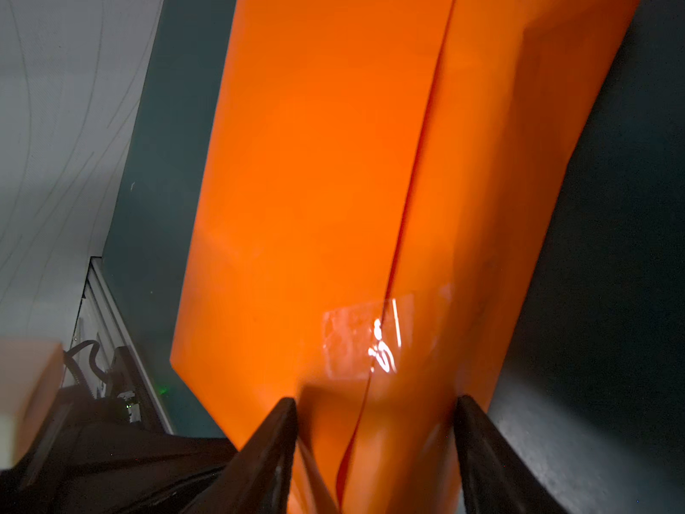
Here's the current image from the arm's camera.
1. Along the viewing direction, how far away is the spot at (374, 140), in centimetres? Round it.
The depth is 8cm.
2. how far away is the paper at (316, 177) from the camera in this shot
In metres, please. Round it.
It's about 0.09m away.
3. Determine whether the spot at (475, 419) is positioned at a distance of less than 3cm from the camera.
no
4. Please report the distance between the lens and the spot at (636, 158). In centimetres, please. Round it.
About 10cm.
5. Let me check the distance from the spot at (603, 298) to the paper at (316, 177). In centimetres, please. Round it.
The distance is about 12cm.
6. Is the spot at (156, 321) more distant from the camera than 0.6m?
no
